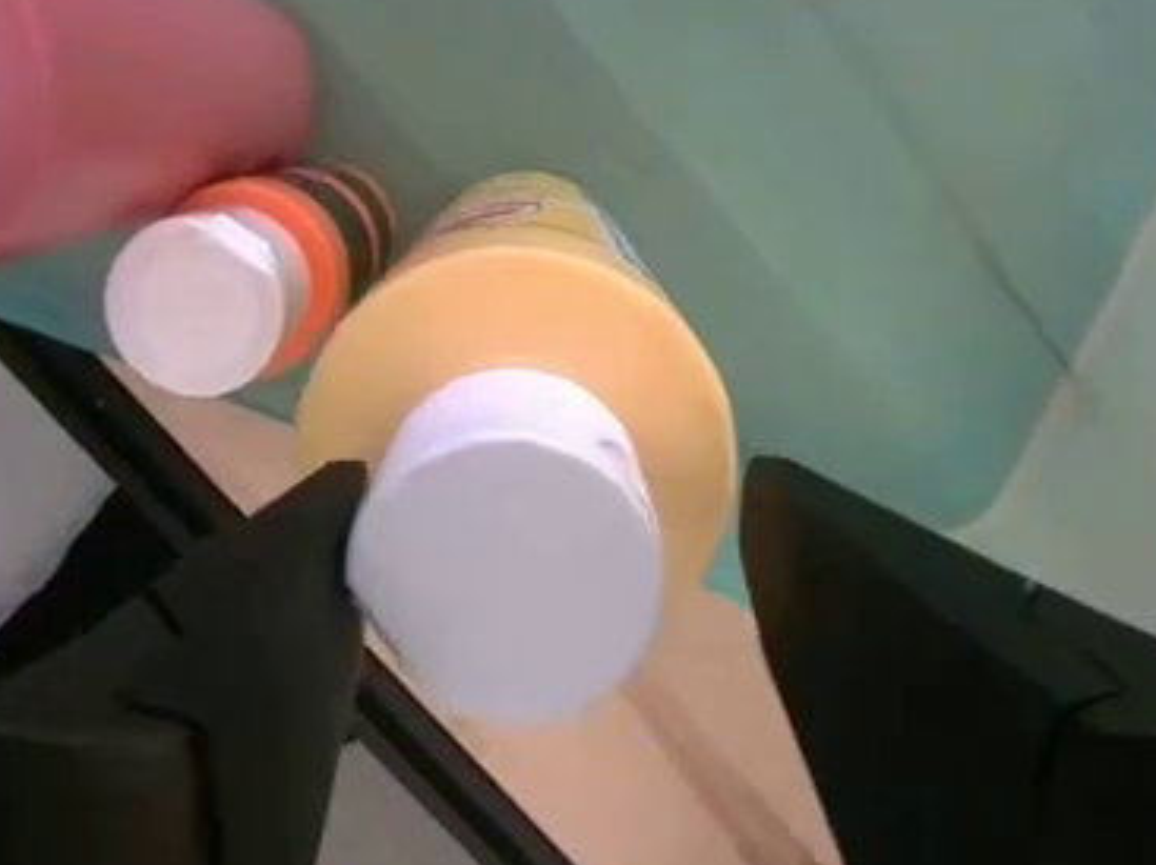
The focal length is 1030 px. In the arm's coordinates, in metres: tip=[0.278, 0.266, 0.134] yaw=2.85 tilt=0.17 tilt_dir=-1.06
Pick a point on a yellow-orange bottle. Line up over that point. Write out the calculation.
Yellow-orange bottle: at (535, 345)
Going straight down, the gripper lands at: (579, 516)
Error right in the image ≈ -0.005 m
Error up in the image ≈ 0.018 m
Image right, in the arm's axes = (cos(yaw), sin(yaw)) = (cos(2.85), sin(2.85)) = (-0.958, 0.287)
Image up, in the arm's axes = (-sin(yaw), cos(yaw)) = (-0.287, -0.958)
Move = error right × image right + error up × image up = -0.005 × (-0.958, 0.287) + 0.018 × (-0.287, -0.958) = (0.000, -0.019) m
Target = tip + move = (0.278, 0.266) + (0.000, -0.019) = (0.278, 0.247) m
Distance to move = √(0.000² + (-0.019)²) = 0.019 m
Lined up before the move (within 0.02 m)? 0.019 < 0.02, so yes
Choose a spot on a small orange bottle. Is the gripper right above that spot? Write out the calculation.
Small orange bottle: at (251, 266)
Going straight down, the gripper lands at: (579, 516)
Error right in the image ≈ -0.048 m
Error up in the image ≈ 0.019 m
Image right, in the arm's axes = (cos(yaw), sin(yaw)) = (cos(2.85), sin(2.85)) = (-0.958, 0.287)
Image up, in the arm's axes = (-sin(yaw), cos(yaw)) = (-0.287, -0.958)
Move = error right × image right + error up × image up = -0.048 × (-0.958, 0.287) + 0.019 × (-0.287, -0.958) = (0.041, -0.032) m
Target = tip + move = (0.278, 0.266) + (0.041, -0.032) = (0.319, 0.234) m
Distance to move = √(0.041² + (-0.032)²) = 0.052 m
Lined up (within 0.02 m)? 0.052 ≥ 0.02, so no
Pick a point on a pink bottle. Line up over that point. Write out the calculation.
Pink bottle: at (14, 77)
Going straight down, the gripper lands at: (579, 516)
Error right in the image ≈ -0.061 m
Error up in the image ≈ 0.045 m
Image right, in the arm's axes = (cos(yaw), sin(yaw)) = (cos(2.85), sin(2.85)) = (-0.958, 0.287)
Image up, in the arm's axes = (-sin(yaw), cos(yaw)) = (-0.287, -0.958)
Move = error right × image right + error up × image up = -0.061 × (-0.958, 0.287) + 0.045 × (-0.287, -0.958) = (0.046, -0.061) m
Target = tip + move = (0.278, 0.266) + (0.046, -0.061) = (0.324, 0.205) m
Distance to move = √(0.046² + (-0.061)²) = 0.076 m
Lined up before the move (within 0.02 m)? 0.076 ≥ 0.02, so no
